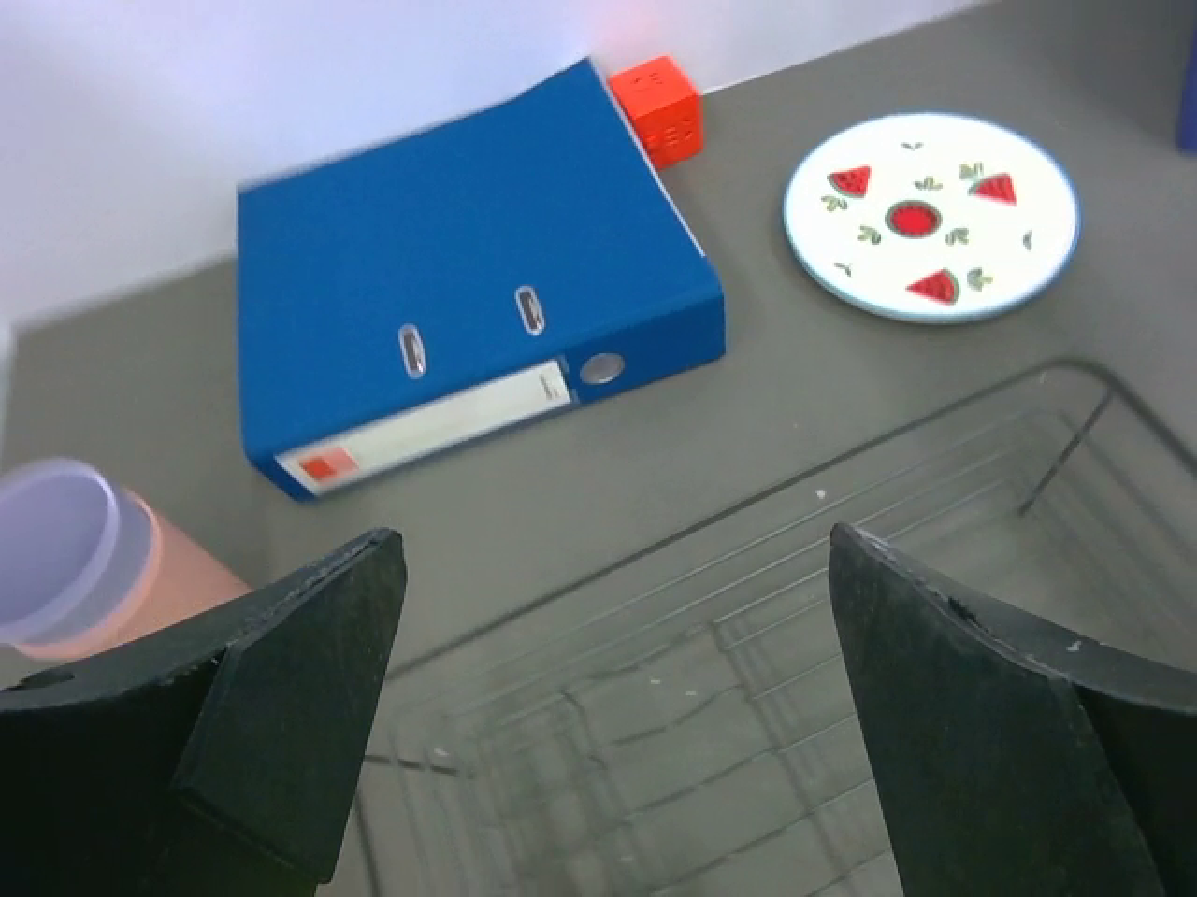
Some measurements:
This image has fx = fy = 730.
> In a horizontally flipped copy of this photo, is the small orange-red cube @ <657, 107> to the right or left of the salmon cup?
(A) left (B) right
(A) left
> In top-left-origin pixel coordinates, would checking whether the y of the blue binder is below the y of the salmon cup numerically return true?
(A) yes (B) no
(A) yes
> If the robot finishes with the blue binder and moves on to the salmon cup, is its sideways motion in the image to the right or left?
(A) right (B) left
(B) left
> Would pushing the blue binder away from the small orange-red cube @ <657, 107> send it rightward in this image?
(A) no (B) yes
(A) no
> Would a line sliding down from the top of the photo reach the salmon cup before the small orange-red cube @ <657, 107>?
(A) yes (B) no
(B) no
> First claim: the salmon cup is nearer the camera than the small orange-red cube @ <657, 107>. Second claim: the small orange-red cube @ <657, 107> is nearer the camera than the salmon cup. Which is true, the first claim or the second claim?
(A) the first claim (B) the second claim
(A) the first claim
